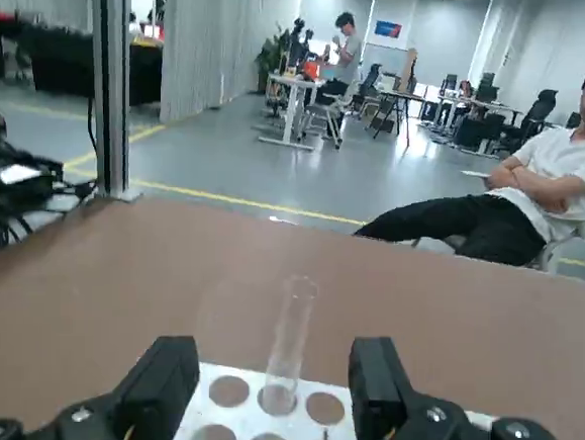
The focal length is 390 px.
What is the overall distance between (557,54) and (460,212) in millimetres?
5651

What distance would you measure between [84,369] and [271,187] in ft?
9.560

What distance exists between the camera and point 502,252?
138.6cm

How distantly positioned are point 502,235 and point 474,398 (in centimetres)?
121.7

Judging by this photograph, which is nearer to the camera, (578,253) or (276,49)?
(578,253)

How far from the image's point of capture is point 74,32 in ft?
15.348

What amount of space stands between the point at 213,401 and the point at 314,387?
0.059 meters

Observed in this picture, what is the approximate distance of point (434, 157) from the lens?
529.8cm

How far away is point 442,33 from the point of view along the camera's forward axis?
6.133 meters

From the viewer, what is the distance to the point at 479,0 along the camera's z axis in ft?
19.362

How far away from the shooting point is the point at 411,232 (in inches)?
62.70

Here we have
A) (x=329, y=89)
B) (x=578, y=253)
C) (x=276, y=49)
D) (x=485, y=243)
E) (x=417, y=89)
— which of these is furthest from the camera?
(x=276, y=49)

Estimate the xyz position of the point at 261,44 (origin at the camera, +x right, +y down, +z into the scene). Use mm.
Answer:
(-546, -3082, 6866)

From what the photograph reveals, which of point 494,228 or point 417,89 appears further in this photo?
point 417,89

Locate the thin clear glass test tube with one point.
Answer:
(286, 344)

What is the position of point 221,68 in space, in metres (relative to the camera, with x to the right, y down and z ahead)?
(-1.052, -2.262, 5.859)

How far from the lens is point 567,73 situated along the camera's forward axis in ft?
17.840

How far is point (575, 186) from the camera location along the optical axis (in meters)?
1.430
